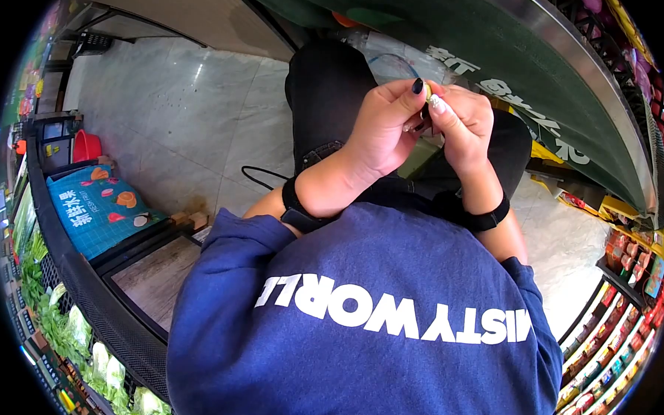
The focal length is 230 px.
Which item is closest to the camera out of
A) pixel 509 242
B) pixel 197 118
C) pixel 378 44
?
pixel 509 242

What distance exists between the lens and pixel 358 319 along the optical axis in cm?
15.2

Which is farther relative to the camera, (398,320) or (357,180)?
(357,180)

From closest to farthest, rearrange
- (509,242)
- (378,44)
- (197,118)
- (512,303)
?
1. (512,303)
2. (509,242)
3. (378,44)
4. (197,118)

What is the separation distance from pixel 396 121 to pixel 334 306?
0.156 m

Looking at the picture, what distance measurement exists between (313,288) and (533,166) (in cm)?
125.4

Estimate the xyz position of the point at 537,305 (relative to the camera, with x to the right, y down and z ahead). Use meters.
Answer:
(0.239, 0.118, 0.165)

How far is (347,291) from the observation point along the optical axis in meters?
0.164

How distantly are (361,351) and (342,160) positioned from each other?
0.170 meters

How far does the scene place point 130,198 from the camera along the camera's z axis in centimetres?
95.8

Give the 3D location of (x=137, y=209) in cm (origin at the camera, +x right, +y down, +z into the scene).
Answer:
(-119.9, 2.2, 102.2)

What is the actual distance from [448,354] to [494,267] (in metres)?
0.100

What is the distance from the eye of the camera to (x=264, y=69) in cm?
92.1

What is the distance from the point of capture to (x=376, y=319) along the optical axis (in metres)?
0.152

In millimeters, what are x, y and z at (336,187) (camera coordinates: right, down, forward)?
(5, -21, 234)

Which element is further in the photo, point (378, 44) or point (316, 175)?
point (378, 44)

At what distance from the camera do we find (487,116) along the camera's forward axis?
0.147m

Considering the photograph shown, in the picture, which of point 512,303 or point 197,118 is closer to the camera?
point 512,303

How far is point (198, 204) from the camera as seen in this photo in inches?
47.24

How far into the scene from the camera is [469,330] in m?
0.143

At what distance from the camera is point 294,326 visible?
0.466 feet

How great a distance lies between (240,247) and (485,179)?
0.846 feet

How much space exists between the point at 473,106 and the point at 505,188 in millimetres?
297
